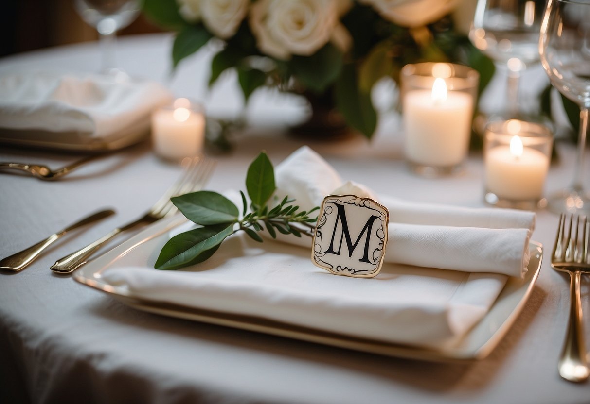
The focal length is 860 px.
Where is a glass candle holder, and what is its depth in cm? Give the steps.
Pixel: (438, 115)
Edge pixels: (434, 176), (441, 63)
Span in pixels = sqrt((441 - 434)^2 + (176 - 63)^2) = 113 px
Real span: about 9.3 cm
Distance = focal length * real span / span in pixels = 860 * 9.3 / 113 = 70.8 cm
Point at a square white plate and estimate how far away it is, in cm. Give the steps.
Pixel: (459, 350)
Edge pixels: (73, 276), (509, 328)
Span in pixels = sqrt((509 - 73)^2 + (328 - 276)^2) = 439 px
Real span: about 23.2 cm
Distance = focal length * real span / span in pixels = 860 * 23.2 / 439 = 45.4 cm
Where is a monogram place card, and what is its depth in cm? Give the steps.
Pixel: (350, 236)
Edge pixels: (347, 276), (354, 195)
Span in pixels = sqrt((354 - 347)^2 + (276 - 195)^2) = 81 px
Real span: about 4.7 cm
Distance = focal length * real span / span in pixels = 860 * 4.7 / 81 = 49.9 cm
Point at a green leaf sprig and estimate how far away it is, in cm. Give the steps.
Pixel: (229, 219)
Edge pixels: (160, 252), (318, 207)
Span in pixels = sqrt((318 - 160)^2 + (252 - 207)^2) = 164 px
Real span: about 9.9 cm
Distance = focal length * real span / span in pixels = 860 * 9.9 / 164 = 51.9 cm
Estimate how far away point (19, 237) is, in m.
0.561
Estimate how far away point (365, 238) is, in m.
0.492
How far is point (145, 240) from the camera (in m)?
0.517
